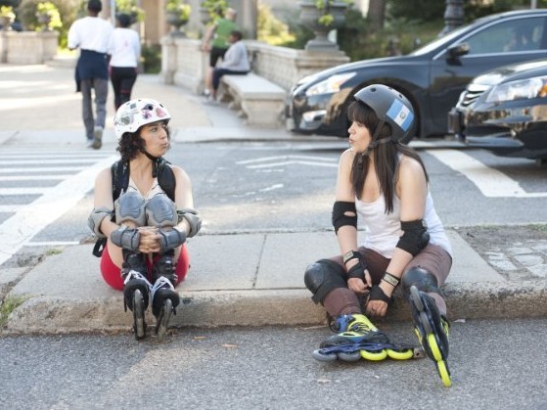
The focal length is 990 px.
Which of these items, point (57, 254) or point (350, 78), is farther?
point (350, 78)

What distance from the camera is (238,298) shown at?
5.27 metres

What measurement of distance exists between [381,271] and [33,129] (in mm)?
11798

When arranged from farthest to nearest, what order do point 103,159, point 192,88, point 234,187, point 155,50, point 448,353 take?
1. point 155,50
2. point 192,88
3. point 103,159
4. point 234,187
5. point 448,353

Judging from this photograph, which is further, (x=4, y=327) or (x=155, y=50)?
(x=155, y=50)

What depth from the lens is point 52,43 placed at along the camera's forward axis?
114 ft

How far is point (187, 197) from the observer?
5.39 meters

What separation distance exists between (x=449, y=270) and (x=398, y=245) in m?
0.41

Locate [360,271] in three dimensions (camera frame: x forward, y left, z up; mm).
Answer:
(4888, -428, -327)

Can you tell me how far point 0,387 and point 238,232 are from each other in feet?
9.26

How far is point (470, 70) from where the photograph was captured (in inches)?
502

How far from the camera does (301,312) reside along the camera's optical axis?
524 cm

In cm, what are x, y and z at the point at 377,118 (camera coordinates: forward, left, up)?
(493, -51, 43)

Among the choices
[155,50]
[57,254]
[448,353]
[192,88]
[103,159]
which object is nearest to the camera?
[448,353]

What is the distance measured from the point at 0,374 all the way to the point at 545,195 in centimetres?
590

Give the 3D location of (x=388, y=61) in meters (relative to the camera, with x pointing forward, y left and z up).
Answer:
(12.82, -1.49, 1.86)

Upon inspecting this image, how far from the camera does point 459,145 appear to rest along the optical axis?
13459mm

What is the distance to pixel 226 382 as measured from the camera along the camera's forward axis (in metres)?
4.43

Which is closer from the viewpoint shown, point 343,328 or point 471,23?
point 343,328

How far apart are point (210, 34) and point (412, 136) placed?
10.3m

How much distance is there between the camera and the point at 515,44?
1298 centimetres

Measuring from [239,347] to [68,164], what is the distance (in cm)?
751

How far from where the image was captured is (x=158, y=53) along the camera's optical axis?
116 feet
